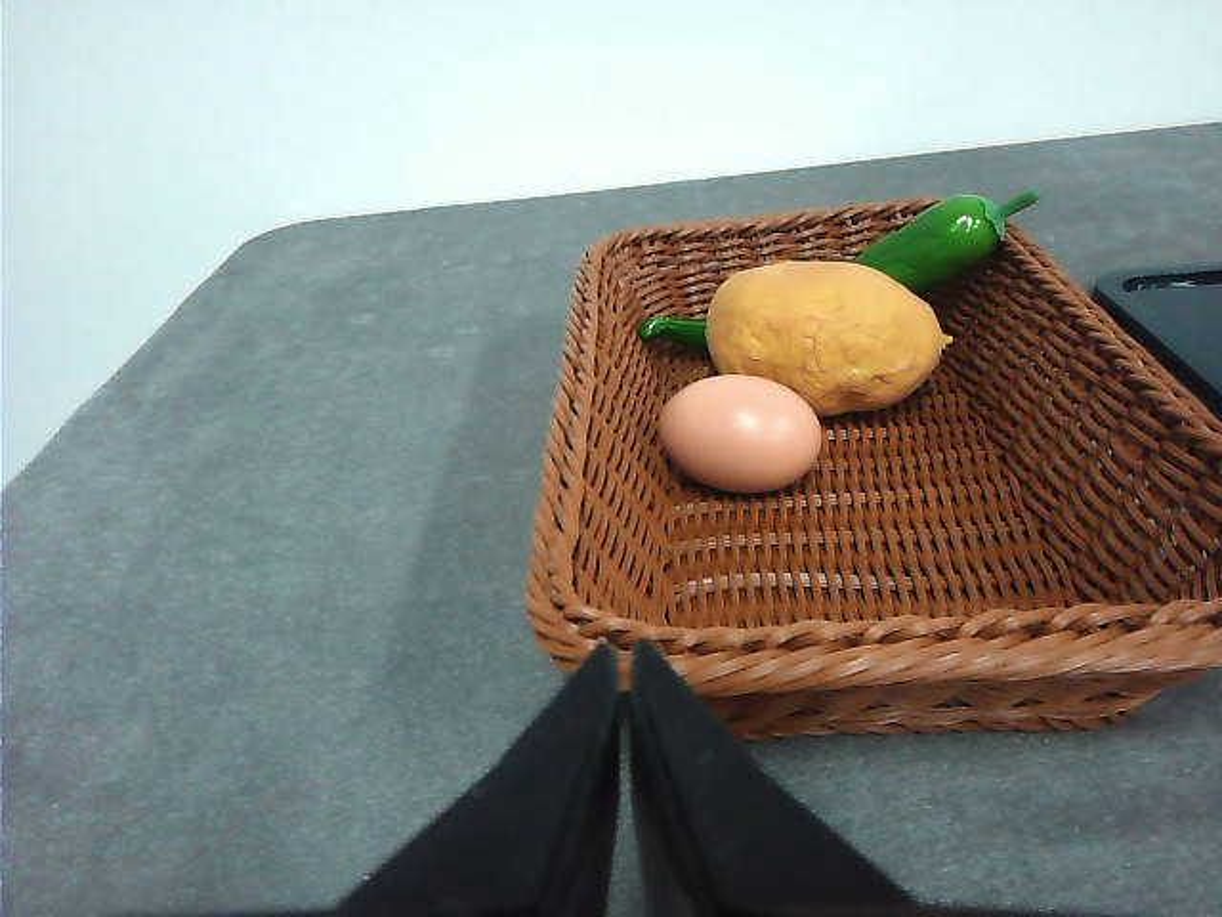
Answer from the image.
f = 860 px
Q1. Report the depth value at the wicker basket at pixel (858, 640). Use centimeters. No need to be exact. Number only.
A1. 19

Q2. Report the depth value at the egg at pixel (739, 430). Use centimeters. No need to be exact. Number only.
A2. 30

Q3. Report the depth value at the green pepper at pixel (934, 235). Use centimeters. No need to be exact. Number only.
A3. 37

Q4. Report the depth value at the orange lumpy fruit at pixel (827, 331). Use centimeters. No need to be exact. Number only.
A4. 33

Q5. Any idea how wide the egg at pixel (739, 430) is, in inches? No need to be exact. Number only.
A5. 2

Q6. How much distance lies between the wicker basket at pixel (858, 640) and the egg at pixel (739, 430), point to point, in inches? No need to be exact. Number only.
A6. 5

